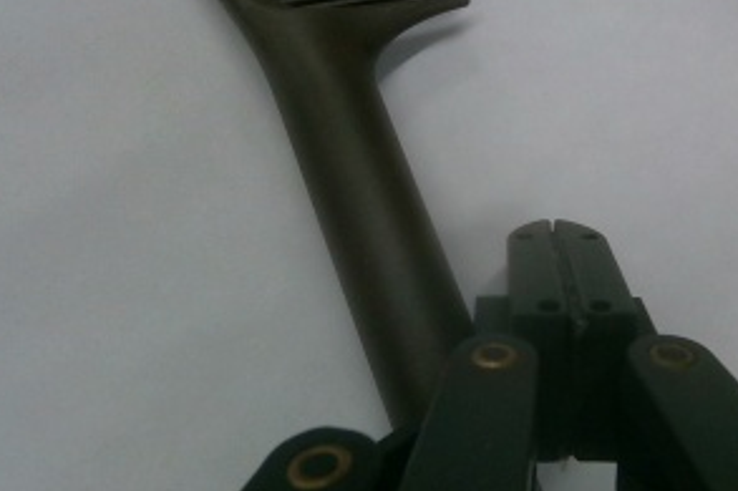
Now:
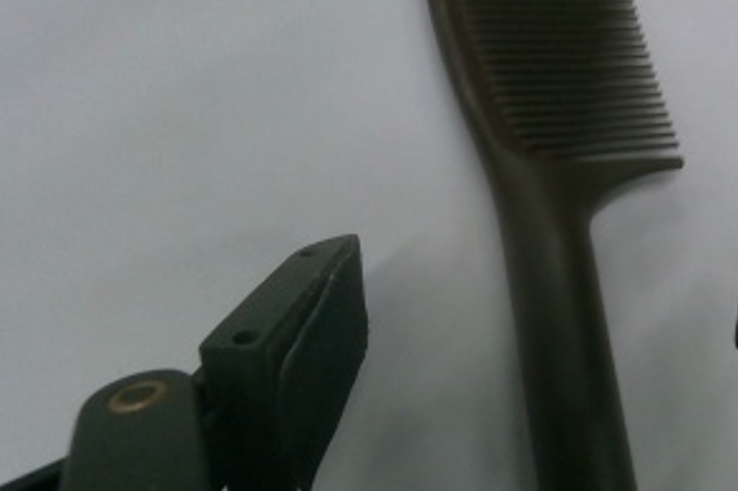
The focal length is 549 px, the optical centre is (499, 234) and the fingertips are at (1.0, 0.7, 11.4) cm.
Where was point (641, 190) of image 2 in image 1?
[436, 44]
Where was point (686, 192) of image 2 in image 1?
[486, 47]
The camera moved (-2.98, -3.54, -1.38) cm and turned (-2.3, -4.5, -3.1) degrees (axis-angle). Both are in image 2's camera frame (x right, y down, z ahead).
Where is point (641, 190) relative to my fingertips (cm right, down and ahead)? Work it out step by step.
In image 1: (436, 44)
Lens distortion: small
With the camera's turn undone = (436, 44) rotated by (2.3, 4.5, 3.1) degrees = (490, 18)
Disparity in y = 18 − 190 = -172 px
Pixels from centre = 18 − 234 = -216 px
Depth = (focal length × move down − pixels from centre × move ahead) ÷ disparity = (549 × (-3.54) − (-216) × (-1.38)) ÷ (-172) = (-1943.46 − 298.08) ÷ (-172) = -2241.54 ÷ (-172) = 13.0 cm
Right of the camera = (x − centre x) × depth ÷ focal length = (641 − 499) × 13.0 ÷ 549 = 3.4 cm
Down from the camera = (y − centre y) × depth ÷ focal length = (190 − 234) × 13.0 ÷ 549 = -1.0 cm
Offset = (right, down, depth) − fingertips = (3.4, -1.0, 13.0) − (1.0, 0.7, 11.4) = (2.4, -1.7, 1.6) cm
Would the fingertips close on that exact spot? no
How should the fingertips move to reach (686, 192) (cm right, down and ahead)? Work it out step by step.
In image 1: (486, 47)
Lens distortion: small
With the camera's turn undone = (486, 47) rotated by (2.3, 4.5, 3.1) degrees = (540, 22)
Disparity in y = 22 − 192 = -170 px
Pixels from centre = 22 − 234 = -212 px
Depth = (focal length × move down − pixels from centre × move ahead) ÷ disparity = (549 × (-3.54) − (-212) × (-1.38)) ÷ (-170) = (-1943.46 − 292.56) ÷ (-170) = -2236.02 ÷ (-170) = 13.2 cm
Right of the camera = (x − centre x) × depth ÷ focal length = (686 − 499) × 13.2 ÷ 549 = 4.5 cm
Down from the camera = (y − centre y) × depth ÷ focal length = (192 − 234) × 13.2 ÷ 549 = -1.0 cm
Offset = (right, down, depth) − fingertips = (4.5, -1.0, 13.2) − (1.0, 0.7, 11.4) = (3.5, -1.7, 1.8) cm
Would the fingertips close on that exact spot? no
